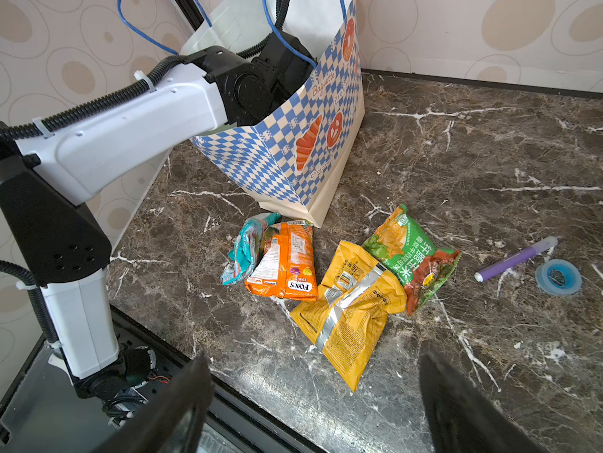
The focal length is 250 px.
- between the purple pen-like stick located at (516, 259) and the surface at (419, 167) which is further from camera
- the surface at (419, 167)
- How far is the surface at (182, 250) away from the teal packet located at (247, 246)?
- 10.3 inches
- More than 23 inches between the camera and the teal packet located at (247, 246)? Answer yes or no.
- no
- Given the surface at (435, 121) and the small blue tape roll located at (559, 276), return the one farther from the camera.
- the surface at (435, 121)
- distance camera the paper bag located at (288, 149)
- 13.5 inches
